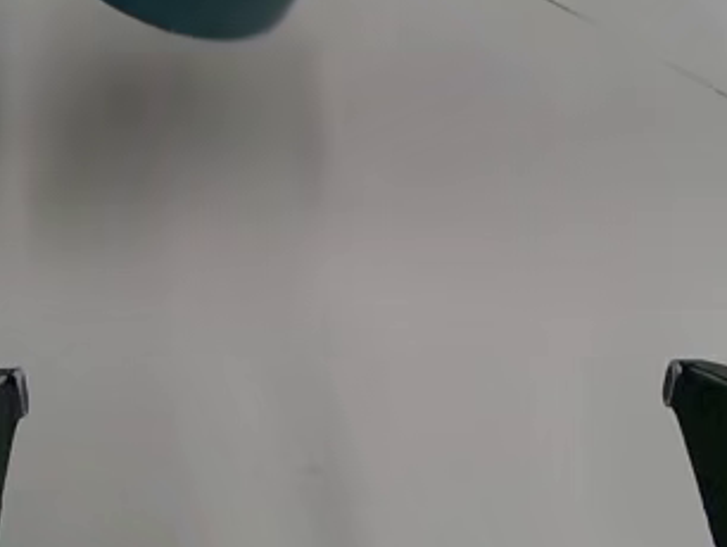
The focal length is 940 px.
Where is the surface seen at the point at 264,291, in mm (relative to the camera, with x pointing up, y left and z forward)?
(-5, 30, 278)

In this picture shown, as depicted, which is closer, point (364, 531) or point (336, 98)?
point (364, 531)

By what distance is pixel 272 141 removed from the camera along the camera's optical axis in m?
0.321

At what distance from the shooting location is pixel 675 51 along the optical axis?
1.181 feet

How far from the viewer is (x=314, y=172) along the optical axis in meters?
0.311

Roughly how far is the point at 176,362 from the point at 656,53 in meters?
0.217

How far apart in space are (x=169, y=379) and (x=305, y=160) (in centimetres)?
9.4

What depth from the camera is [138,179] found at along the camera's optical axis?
12.19 inches

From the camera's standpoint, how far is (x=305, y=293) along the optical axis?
277 millimetres

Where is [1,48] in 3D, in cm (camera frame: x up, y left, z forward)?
(8.6, 13.9, 35.6)

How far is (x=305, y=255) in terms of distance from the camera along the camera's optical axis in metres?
0.287

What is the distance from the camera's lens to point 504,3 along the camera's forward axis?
38.2cm

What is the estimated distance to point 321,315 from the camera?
0.272 m

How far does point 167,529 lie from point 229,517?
0.016 m

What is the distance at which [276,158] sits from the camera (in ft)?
1.036

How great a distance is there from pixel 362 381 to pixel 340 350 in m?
0.012

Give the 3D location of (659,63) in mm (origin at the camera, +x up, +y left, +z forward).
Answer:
(77, -108, 355)

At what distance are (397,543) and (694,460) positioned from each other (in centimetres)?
13.4

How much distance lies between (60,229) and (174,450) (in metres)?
0.093
